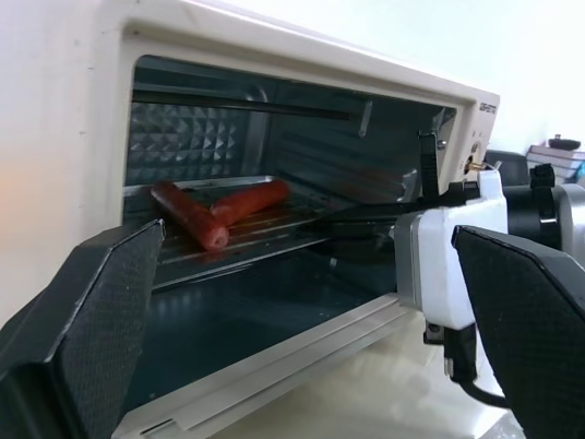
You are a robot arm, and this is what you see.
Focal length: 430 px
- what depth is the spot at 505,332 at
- 83 millimeters
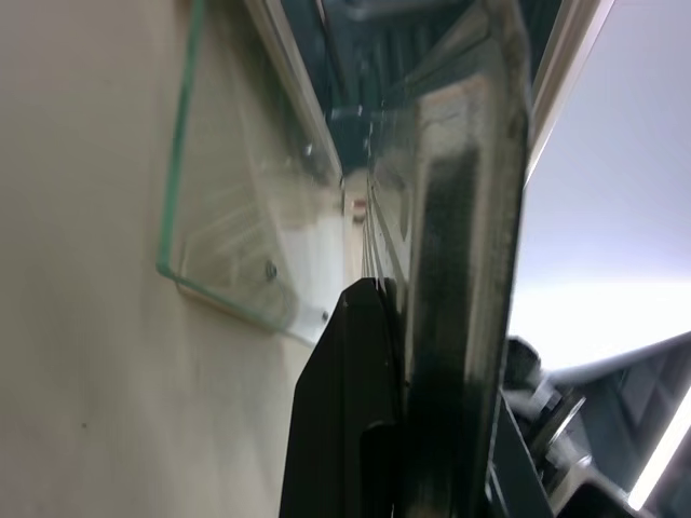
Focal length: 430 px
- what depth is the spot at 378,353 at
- 66 millimeters
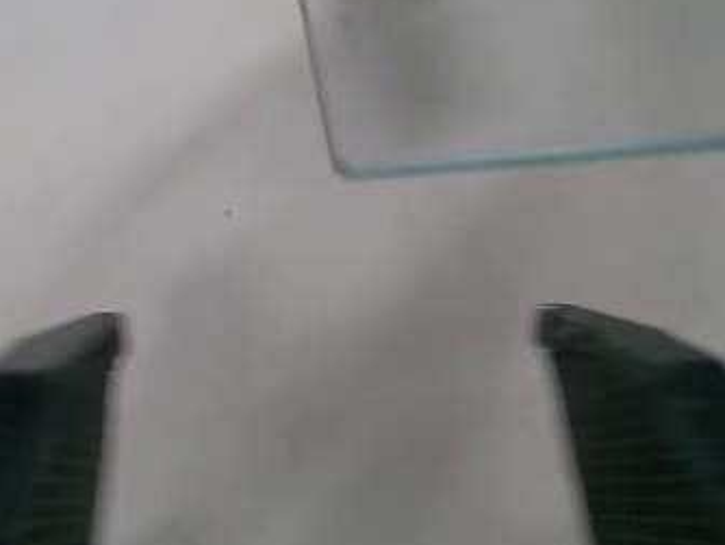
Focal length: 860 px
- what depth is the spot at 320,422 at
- 123 millimeters
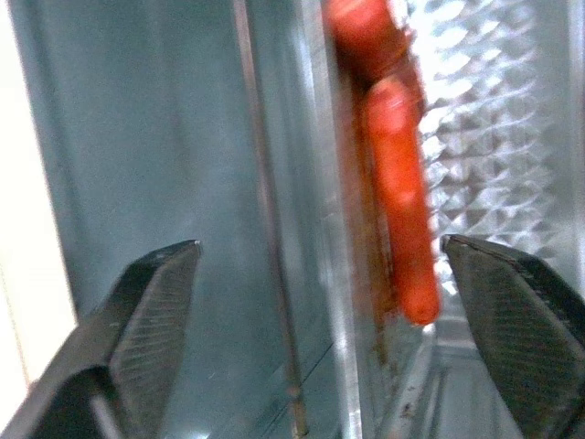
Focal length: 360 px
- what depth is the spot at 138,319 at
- 64 millimeters
